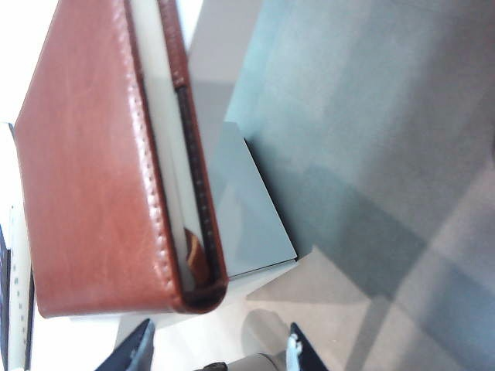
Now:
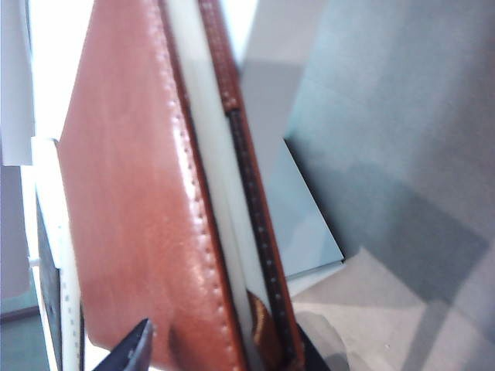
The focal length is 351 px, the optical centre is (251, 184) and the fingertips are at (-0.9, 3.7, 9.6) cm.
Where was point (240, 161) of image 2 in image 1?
[184, 129]
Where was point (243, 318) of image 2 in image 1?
[179, 246]
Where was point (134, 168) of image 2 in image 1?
[93, 135]
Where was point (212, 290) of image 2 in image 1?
[154, 224]
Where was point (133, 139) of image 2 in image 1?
[93, 109]
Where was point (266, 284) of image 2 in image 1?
[201, 224]
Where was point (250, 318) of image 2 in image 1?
[185, 247]
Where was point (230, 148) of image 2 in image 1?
[177, 117]
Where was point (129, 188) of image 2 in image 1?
[90, 154]
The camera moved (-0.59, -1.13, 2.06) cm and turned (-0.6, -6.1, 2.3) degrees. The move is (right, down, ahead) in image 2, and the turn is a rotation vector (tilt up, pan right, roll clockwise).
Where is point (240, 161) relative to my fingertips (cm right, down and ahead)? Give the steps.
In image 1: (184, 129)
Lens distortion: small
With the camera's turn undone = (184, 129) rotated by (0.6, 6.1, -2.3) degrees = (220, 128)
Shift in y = 128 - 161 = -33 px
Pixels from centre = 128 - 184 = -56 px
Depth = (focal length × move down - pixels from centre × move ahead) / shift = (351 × (-1.13) - (-56) × 2.06) / (-33) = (-396.63 - (-115.36)) / (-33) = -281.27 / (-33) = 8.5 cm
Right of the camera = (x - centre x) × depth / focal length = (240 - 251) × 8.5 / 351 = -0.3 cm
Down from the camera = (y - centre y) × depth / focal length = (161 - 184) × 8.5 / 351 = -0.6 cm
Offset = (right, down, depth) - fingertips = (-0.3, -0.6, 8.5) - (-0.9, 3.7, 9.6) = (0.6, -4.3, -1.1) cm
Between the fingers? no
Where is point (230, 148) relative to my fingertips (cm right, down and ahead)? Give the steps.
In image 1: (177, 117)
Lens distortion: small
With the camera's turn undone = (177, 117) rotated by (0.6, 6.1, -2.3) degrees = (213, 117)
Shift in y = 117 - 148 = -31 px
Pixels from centre = 117 - 184 = -67 px
Depth = (focal length × move down - pixels from centre × move ahead) / shift = (351 × (-1.13) - (-67) × 2.06) / (-31) = (-396.63 - (-138.02)) / (-31) = -258.61 / (-31) = 8.3 cm
Right of the camera = (x - centre x) × depth / focal length = (230 - 251) × 8.3 / 351 = -0.5 cm
Down from the camera = (y - centre y) × depth / focal length = (148 - 184) × 8.3 / 351 = -0.9 cm
Offset = (right, down, depth) - fingertips = (-0.5, -0.9, 8.3) - (-0.9, 3.7, 9.6) = (0.4, -4.6, -1.3) cm
Between the fingers? no
